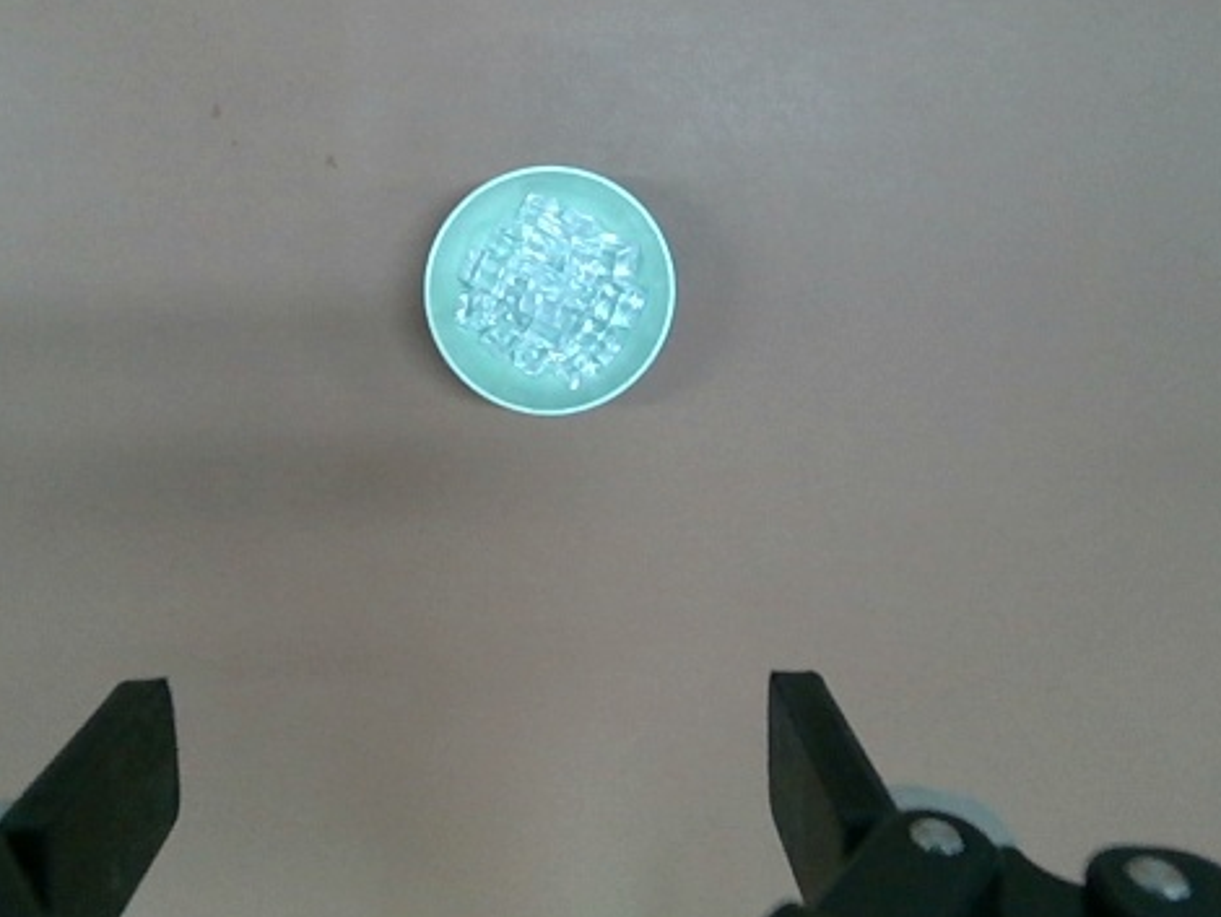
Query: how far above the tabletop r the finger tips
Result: about 0.435 meters
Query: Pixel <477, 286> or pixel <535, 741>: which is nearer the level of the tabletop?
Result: pixel <535, 741>
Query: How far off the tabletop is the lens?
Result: about 0.588 meters
